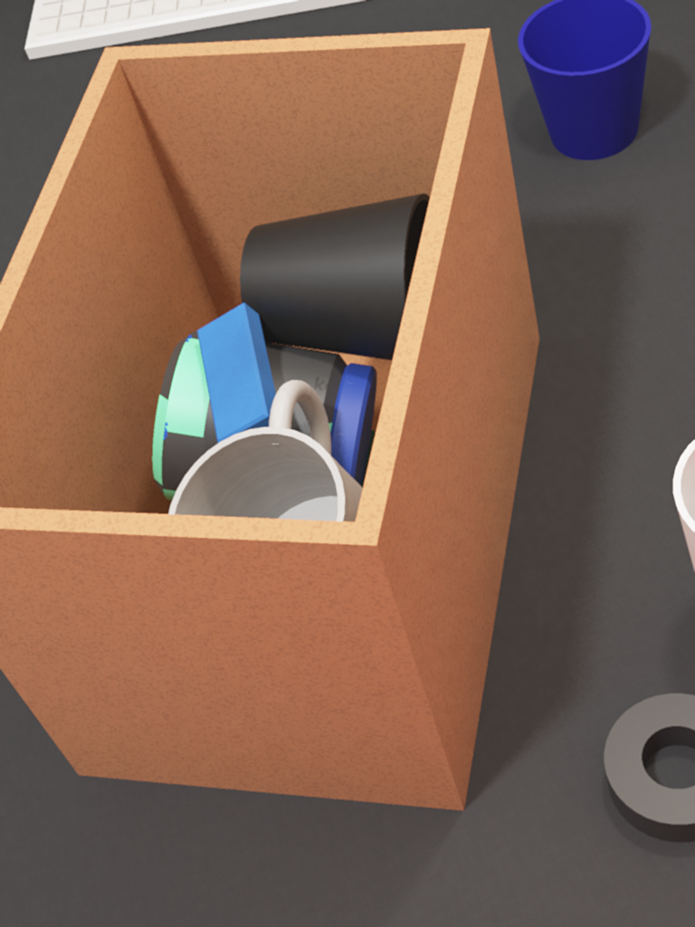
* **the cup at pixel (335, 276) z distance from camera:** 73.7 centimeters
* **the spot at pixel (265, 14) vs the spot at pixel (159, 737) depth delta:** 42.2 centimeters
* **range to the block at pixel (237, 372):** 73.2 centimeters
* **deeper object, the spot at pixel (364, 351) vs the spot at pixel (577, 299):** the spot at pixel (577, 299)
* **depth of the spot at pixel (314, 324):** 75.2 centimeters
